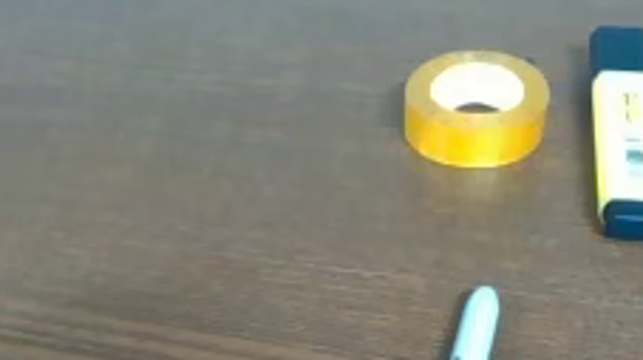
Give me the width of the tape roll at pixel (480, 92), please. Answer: 5.2 cm
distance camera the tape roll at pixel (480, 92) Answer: 36.3 cm
